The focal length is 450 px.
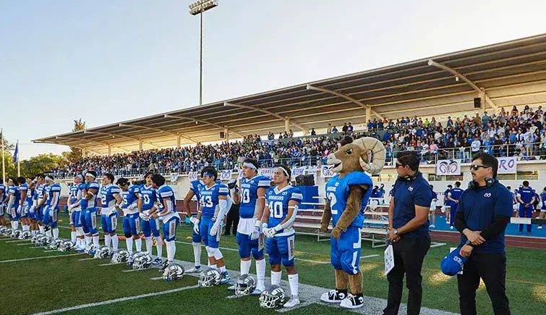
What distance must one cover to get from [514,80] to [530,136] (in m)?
7.16

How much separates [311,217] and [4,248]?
1027 cm

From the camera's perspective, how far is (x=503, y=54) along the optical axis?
25.5m

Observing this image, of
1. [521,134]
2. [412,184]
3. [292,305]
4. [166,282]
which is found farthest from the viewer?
[521,134]

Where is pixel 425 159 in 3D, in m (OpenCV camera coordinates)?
(8.75, 0.19, 26.07)

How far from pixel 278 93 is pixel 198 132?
18.2 metres

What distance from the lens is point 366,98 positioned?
34.6 m

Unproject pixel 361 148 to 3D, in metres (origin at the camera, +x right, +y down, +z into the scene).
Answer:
(1.27, -0.12, 6.50)

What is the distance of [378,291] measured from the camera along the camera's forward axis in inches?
307

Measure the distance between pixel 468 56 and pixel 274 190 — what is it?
72.8ft

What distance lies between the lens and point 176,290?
7927mm

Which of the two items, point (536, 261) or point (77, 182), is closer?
point (536, 261)

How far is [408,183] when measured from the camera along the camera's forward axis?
18.5 ft

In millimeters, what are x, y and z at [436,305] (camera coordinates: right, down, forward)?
(2513, 2288, 6789)

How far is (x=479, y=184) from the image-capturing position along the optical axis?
192 inches

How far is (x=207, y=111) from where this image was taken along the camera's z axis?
40653 mm

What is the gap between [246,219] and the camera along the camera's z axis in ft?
25.6

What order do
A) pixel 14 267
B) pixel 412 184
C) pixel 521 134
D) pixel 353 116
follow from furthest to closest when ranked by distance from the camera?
1. pixel 353 116
2. pixel 521 134
3. pixel 14 267
4. pixel 412 184

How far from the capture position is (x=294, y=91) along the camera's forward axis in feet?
110

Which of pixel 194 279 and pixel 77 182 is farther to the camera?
pixel 77 182

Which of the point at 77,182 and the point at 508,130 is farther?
the point at 508,130

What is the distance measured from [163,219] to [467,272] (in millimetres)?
6846

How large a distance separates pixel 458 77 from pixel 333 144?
29.7 ft
